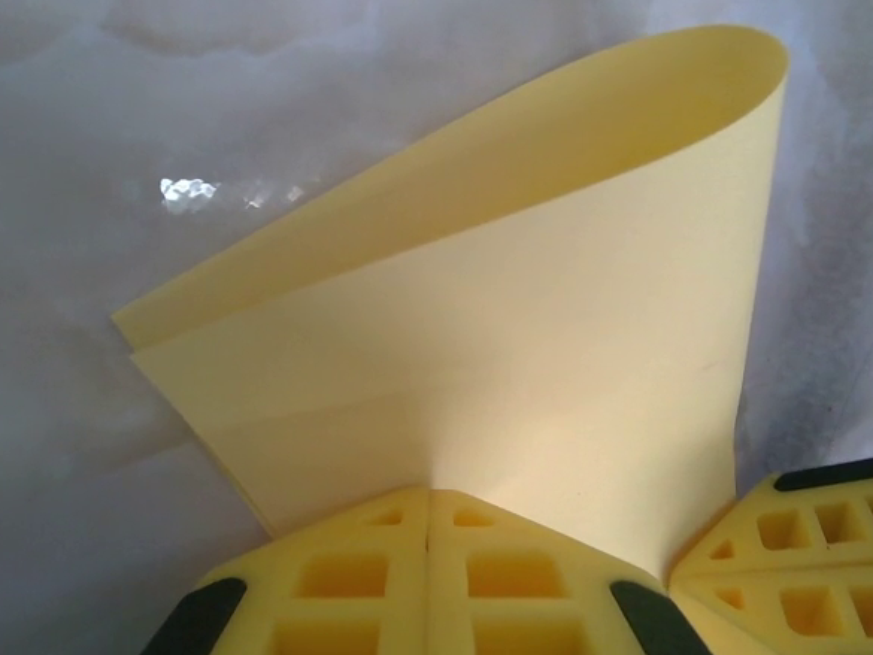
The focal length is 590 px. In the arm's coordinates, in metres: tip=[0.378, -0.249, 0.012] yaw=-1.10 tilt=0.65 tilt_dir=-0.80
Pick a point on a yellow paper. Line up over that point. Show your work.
Yellow paper: pixel (527, 346)
Going straight down, the gripper lands at: (425, 515)
Error right in the picture ≈ 0.014 m
Error up in the picture ≈ 0.028 m
Picture right, in the arm's axes = (cos(yaw), sin(yaw)) = (cos(-1.10), sin(-1.10)) = (0.454, -0.891)
Picture up, in the arm's axes = (-sin(yaw), cos(yaw)) = (0.891, 0.454)
Move = error right * picture right + error up * picture up = 0.014 * (0.454, -0.891) + 0.028 * (0.891, 0.454) = (0.031, 0.000) m
Goal = tip + move = (0.378, -0.249) + (0.031, 0.000) = (0.409, -0.249) m
Distance to move = sqrt(0.031^2 + 0.000^2) = 0.031 m
Lined up before moving (within 0.02 m)? 0.031 >= 0.02, so no
